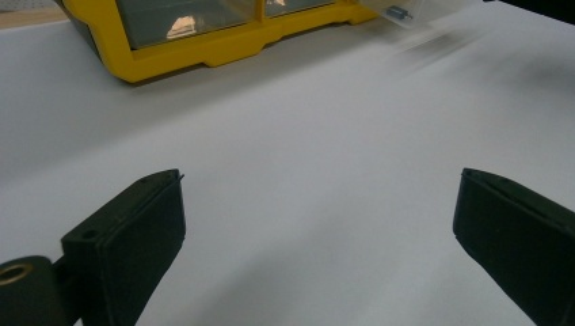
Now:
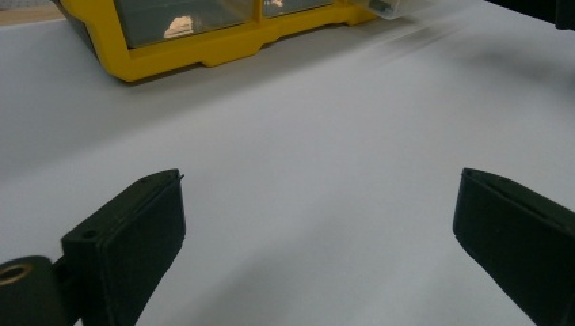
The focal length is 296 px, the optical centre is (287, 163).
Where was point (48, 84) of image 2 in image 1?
[52, 86]
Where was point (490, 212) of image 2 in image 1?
on the gripper
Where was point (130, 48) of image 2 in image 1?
[133, 49]
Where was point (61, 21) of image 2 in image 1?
[65, 22]
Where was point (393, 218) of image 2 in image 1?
[396, 218]
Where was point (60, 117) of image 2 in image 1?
[64, 118]
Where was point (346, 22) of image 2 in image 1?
[349, 21]
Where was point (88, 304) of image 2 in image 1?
on the gripper
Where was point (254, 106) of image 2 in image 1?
[256, 106]
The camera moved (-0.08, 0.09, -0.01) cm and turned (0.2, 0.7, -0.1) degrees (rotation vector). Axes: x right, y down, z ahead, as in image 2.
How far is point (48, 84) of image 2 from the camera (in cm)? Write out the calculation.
Same point in image 1: (52, 86)
Lens distortion: small
Corrected for the turn = (52, 86) rotated by (-0.2, -0.7, 0.1) degrees = (46, 86)
Disparity in x = 46 - 48 = -2 px, too small to triangulate
Estimated depth ≈ 21.8 cm
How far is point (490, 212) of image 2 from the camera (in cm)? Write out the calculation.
Same point in image 1: it moves with the camera, so can't triangulate
Estimated depth ≈ 7.8 cm
